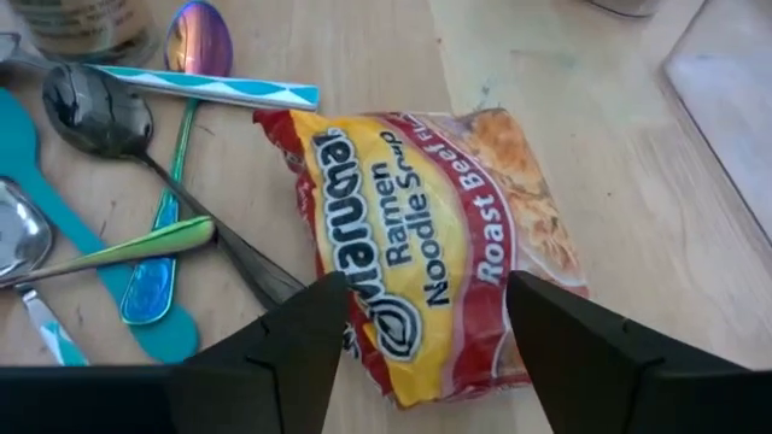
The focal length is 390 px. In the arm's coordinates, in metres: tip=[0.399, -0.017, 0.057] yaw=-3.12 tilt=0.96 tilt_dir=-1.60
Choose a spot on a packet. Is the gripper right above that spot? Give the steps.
Packet: at (428, 259)
Going straight down, the gripper lands at: (419, 302)
Gap right in the image ≈ 0.002 m
Gap up in the image ≈ 0.014 m
Image right, in the arm's axes = (cos(yaw), sin(yaw)) = (cos(-3.12), sin(-3.12)) = (-1.000, -0.022)
Image up, in the arm's axes = (-sin(yaw), cos(yaw)) = (0.022, -1.000)
Move = gap right * image right + gap up * image up = 0.002 * (-1.000, -0.022) + 0.014 * (0.022, -1.000) = (-0.002, -0.014) m
Target = tip + move = (0.399, -0.017) + (-0.002, -0.014) = (0.397, -0.031) m
Distance to move = sqrt((-0.002)^2 + (-0.014)^2) = 0.014 m
Lined up (within 0.02 m)? 0.014 < 0.02, so yes
